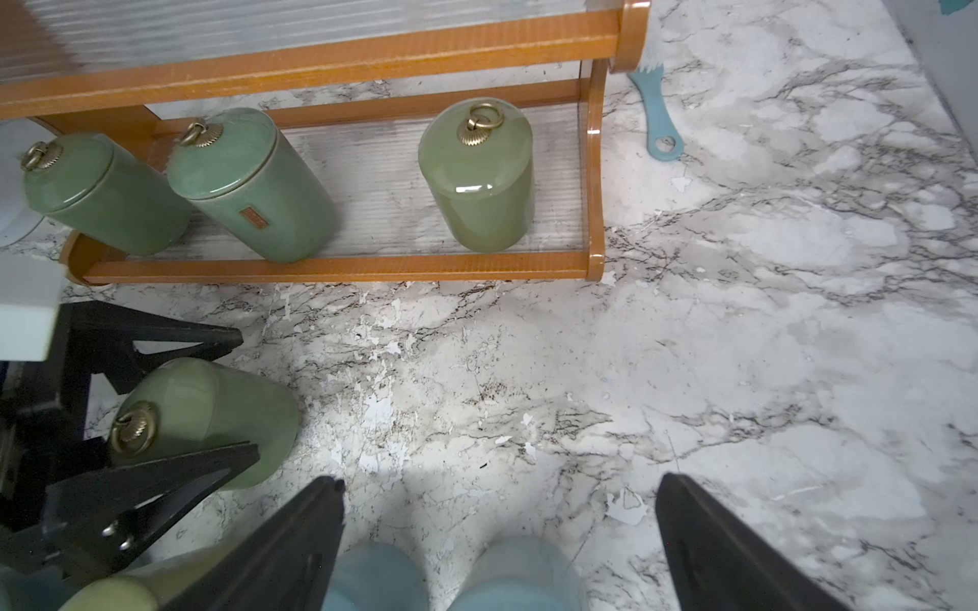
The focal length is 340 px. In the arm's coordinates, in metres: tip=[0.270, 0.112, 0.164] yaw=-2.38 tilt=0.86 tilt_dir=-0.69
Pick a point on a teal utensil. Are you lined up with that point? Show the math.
Teal utensil: at (658, 121)
Spot straight below the gripper: (522, 472)
Error right in the picture ≈ 0.133 m
Error up in the picture ≈ 0.280 m
Picture right, in the arm's axes = (cos(yaw), sin(yaw)) = (cos(-2.38), sin(-2.38)) = (-0.724, -0.690)
Picture up, in the arm's axes = (-sin(yaw), cos(yaw)) = (0.690, -0.724)
Move = error right × picture right + error up × picture up = 0.133 × (-0.724, -0.690) + 0.280 × (0.690, -0.724) = (0.097, -0.294) m
Goal = tip + move = (0.270, 0.112) + (0.097, -0.294) = (0.367, -0.182) m
Distance to move = √(0.097² + (-0.294)²) = 0.310 m
Lined up (within 0.02 m)? 0.310 ≥ 0.02, so no
